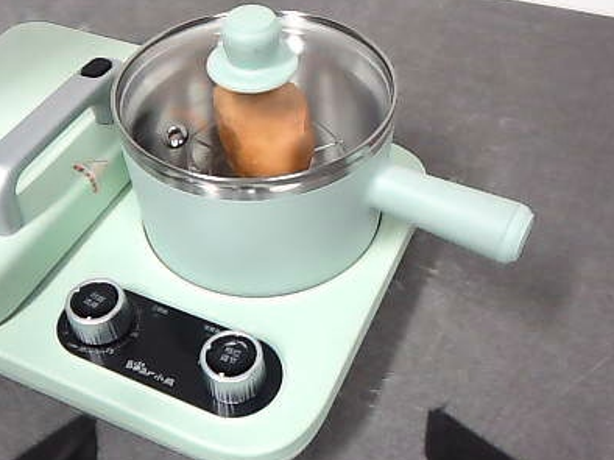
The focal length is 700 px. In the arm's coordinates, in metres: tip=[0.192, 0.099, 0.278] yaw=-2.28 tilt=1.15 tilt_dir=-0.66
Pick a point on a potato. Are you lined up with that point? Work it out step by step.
Potato: pixel (265, 130)
Spot straight below the gripper: below the picture
Offset right in the picture: about -0.007 m
Offset up in the picture: about 0.256 m
Picture right, in the arm's axes = (cos(yaw), sin(yaw)) = (cos(-2.28), sin(-2.28)) = (-0.651, -0.759)
Picture up, in the arm's axes = (-sin(yaw), cos(yaw)) = (0.759, -0.651)
Move = offset right * picture right + offset up * picture up = -0.007 * (-0.651, -0.759) + 0.256 * (0.759, -0.651) = (0.199, -0.161) m
Goal = tip + move = (0.192, 0.099) + (0.199, -0.161) = (0.391, -0.062) m
Length of the move = sqrt(0.199^2 + (-0.161)^2) = 0.256 m
Lined up (within 0.02 m)? 0.256 >= 0.02, so no
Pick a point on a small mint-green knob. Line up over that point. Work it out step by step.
Small mint-green knob: pixel (253, 38)
Spot straight below the gripper: below the picture
Offset right in the picture: about -0.010 m
Offset up in the picture: about 0.265 m
Picture right, in the arm's axes = (cos(yaw), sin(yaw)) = (cos(-2.28), sin(-2.28)) = (-0.651, -0.759)
Picture up, in the arm's axes = (-sin(yaw), cos(yaw)) = (0.759, -0.651)
Move = offset right * picture right + offset up * picture up = -0.010 * (-0.651, -0.759) + 0.265 * (0.759, -0.651) = (0.208, -0.165) m
Goal = tip + move = (0.192, 0.099) + (0.208, -0.165) = (0.400, -0.066) m
Length of the move = sqrt(0.208^2 + (-0.165)^2) = 0.265 m
Lined up to begin with (within 0.02 m)? 0.265 >= 0.02, so no
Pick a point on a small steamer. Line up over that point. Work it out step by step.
Small steamer: pixel (259, 231)
Spot straight below the gripper: below the picture
Offset right in the picture: about -0.014 m
Offset up in the picture: about 0.203 m
Picture right, in the arm's axes = (cos(yaw), sin(yaw)) = (cos(-2.28), sin(-2.28)) = (-0.651, -0.759)
Picture up, in the arm's axes = (-sin(yaw), cos(yaw)) = (0.759, -0.651)
Move = offset right * picture right + offset up * picture up = -0.014 * (-0.651, -0.759) + 0.203 * (0.759, -0.651) = (0.163, -0.122) m
Goal = tip + move = (0.192, 0.099) + (0.163, -0.122) = (0.355, -0.023) m
Length of the move = sqrt(0.163^2 + (-0.122)^2) = 0.204 m
Lined up to begin with (within 0.02 m)? 0.204 >= 0.02, so no
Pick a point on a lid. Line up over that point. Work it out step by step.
Lid: pixel (259, 84)
Spot straight below the gripper: below the picture
Offset right in the picture: about -0.009 m
Offset up in the picture: about 0.256 m
Picture right, in the arm's axes = (cos(yaw), sin(yaw)) = (cos(-2.28), sin(-2.28)) = (-0.651, -0.759)
Picture up, in the arm's axes = (-sin(yaw), cos(yaw)) = (0.759, -0.651)
Move = offset right * picture right + offset up * picture up = -0.009 * (-0.651, -0.759) + 0.256 * (0.759, -0.651) = (0.200, -0.160) m
Goal = tip + move = (0.192, 0.099) + (0.200, -0.160) = (0.392, -0.061) m
Length of the move = sqrt(0.200^2 + (-0.160)^2) = 0.256 m
Lined up to begin with (within 0.02 m)? 0.256 >= 0.02, so no
